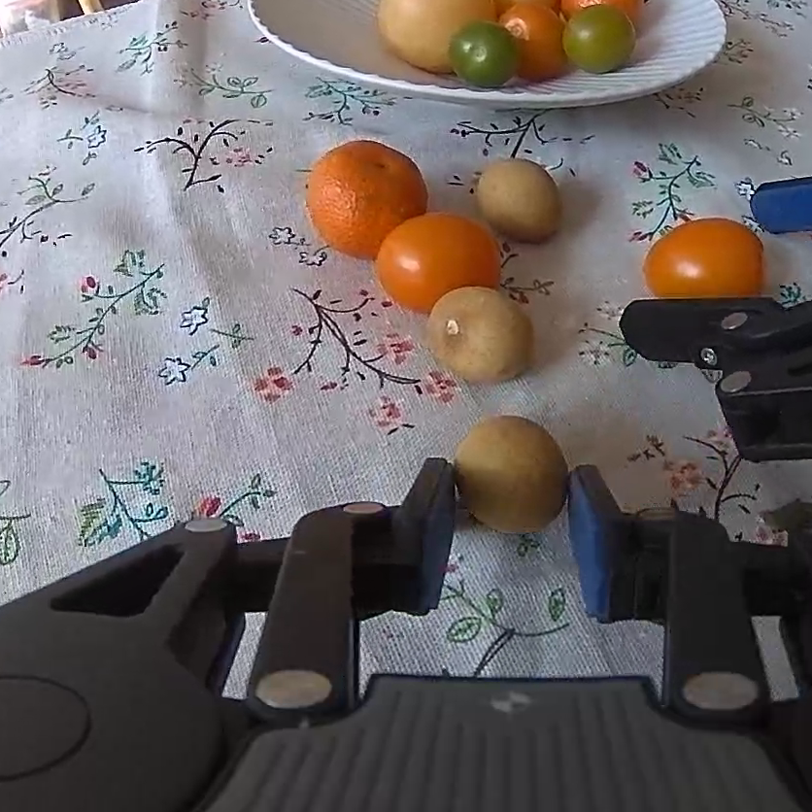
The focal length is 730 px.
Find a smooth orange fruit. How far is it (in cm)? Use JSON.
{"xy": [437, 259], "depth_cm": 19.8}
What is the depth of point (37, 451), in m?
0.16
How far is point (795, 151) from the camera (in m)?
0.29
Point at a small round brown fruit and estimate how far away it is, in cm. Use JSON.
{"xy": [511, 472], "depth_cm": 14.6}
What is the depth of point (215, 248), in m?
0.21
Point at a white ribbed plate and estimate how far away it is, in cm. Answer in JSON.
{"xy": [298, 19], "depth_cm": 27.9}
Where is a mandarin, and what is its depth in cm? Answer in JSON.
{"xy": [368, 198], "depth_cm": 20.6}
